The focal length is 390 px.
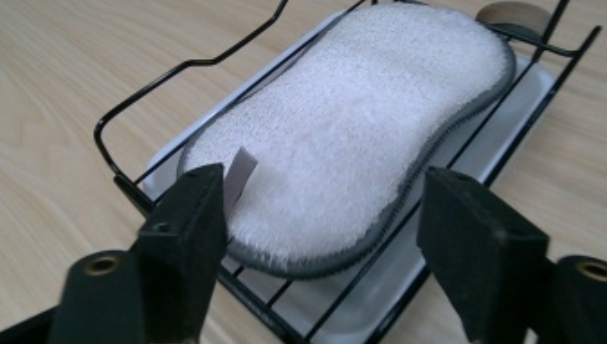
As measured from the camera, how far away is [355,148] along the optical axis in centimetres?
15.4

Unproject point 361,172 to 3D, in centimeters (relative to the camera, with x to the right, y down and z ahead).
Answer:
(2.1, 0.0, 14.9)

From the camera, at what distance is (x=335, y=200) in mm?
143

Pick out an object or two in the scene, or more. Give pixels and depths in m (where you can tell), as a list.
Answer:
- white sponge [362,119]: 0.162 m
- black wire rack [155,85]
- white tray [535,99]
- small round disc [512,17]: 0.281 m
- small grey tag [240,175]

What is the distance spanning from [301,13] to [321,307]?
22.4 centimetres

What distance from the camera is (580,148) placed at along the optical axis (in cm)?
20.4

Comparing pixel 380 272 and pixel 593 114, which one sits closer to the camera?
pixel 380 272

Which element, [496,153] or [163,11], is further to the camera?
[163,11]

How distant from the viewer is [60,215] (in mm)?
211

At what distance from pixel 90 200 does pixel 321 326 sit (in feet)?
0.475

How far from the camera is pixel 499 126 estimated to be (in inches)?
7.66

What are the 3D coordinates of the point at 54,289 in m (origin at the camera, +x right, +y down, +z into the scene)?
(-0.121, 0.057, 0.185)

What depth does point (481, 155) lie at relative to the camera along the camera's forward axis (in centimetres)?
18.9

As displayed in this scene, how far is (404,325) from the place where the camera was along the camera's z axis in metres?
0.161

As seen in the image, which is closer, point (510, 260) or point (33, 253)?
point (510, 260)

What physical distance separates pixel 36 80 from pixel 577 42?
0.378 meters

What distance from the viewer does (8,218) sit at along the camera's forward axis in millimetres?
213

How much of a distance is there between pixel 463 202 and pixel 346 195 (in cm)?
6.6
